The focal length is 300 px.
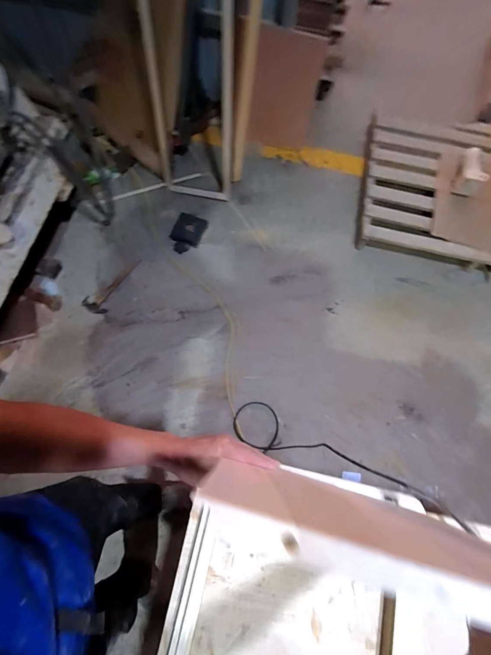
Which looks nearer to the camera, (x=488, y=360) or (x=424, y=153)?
(x=488, y=360)

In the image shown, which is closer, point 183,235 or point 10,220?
point 10,220

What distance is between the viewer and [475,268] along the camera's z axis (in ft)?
5.197

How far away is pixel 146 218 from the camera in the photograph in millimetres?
1667

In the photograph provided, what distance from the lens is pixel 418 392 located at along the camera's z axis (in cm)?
136.5

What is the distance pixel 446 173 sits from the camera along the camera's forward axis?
170.9 cm

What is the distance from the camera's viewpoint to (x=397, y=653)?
41.1 cm

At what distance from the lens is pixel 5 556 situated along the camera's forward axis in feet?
0.890

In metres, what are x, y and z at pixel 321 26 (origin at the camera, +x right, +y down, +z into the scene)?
(0.432, -1.665, 1.949)

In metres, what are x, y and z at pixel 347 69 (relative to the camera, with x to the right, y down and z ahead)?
(0.597, -1.480, 1.991)

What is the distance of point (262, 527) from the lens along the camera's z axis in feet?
1.640

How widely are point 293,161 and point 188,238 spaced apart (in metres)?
0.746

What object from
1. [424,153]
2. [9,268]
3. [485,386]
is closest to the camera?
[9,268]

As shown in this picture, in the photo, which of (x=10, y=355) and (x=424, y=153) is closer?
(x=10, y=355)

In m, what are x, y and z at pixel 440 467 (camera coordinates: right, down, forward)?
(0.858, 0.627, 1.257)

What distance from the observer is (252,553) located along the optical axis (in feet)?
1.597

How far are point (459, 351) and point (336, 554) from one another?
132.9 centimetres

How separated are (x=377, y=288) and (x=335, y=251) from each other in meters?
0.292

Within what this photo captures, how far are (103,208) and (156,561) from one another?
161.9 cm

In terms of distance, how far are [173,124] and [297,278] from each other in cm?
121.2

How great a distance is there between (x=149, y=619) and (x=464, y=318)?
1.898 metres

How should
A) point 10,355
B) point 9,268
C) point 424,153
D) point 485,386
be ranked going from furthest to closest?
point 424,153 → point 485,386 → point 10,355 → point 9,268

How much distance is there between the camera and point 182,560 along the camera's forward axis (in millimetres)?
482
